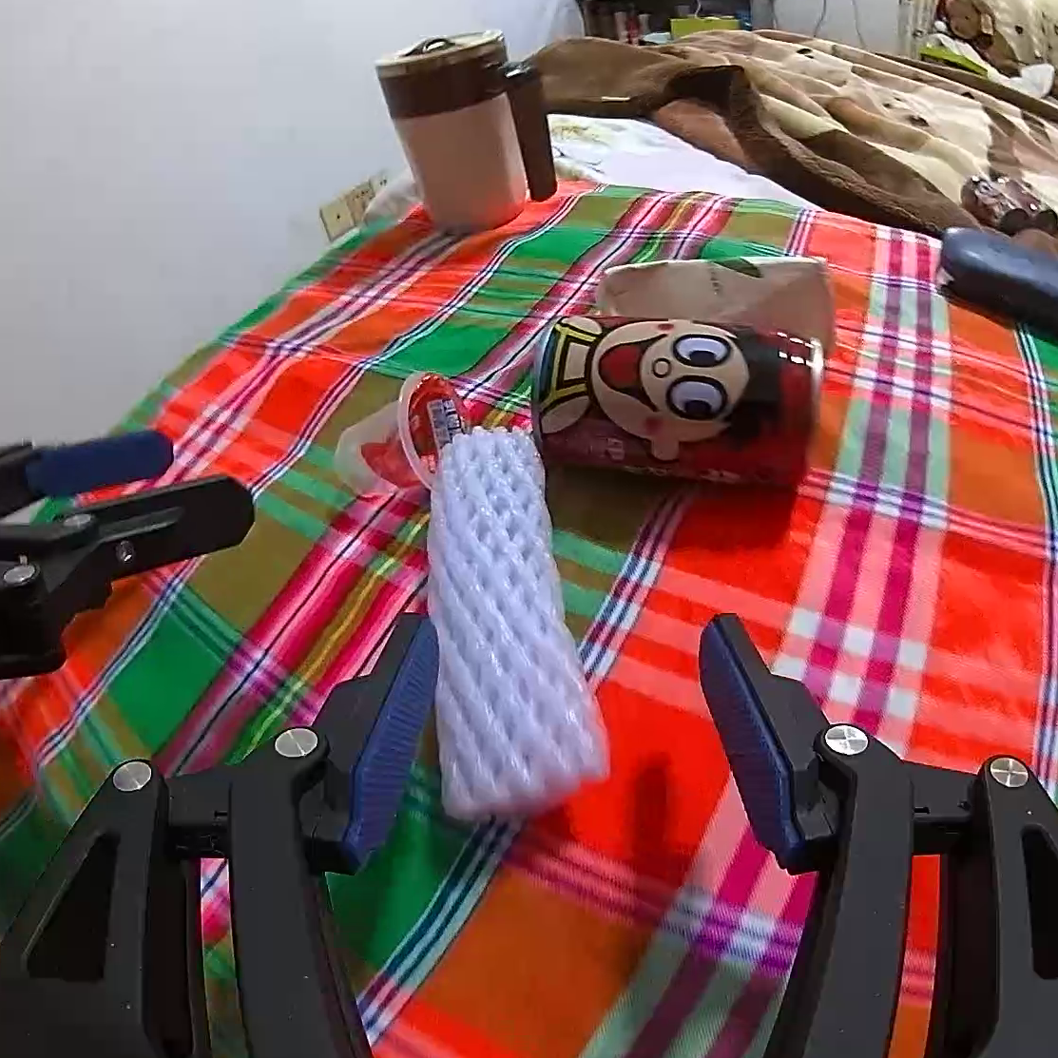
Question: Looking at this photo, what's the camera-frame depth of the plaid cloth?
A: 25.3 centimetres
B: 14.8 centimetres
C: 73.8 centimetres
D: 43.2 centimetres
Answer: B

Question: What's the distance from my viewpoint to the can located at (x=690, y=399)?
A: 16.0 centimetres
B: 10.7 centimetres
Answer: A

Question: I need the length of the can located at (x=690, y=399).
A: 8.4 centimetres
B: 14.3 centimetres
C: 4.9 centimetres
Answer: A

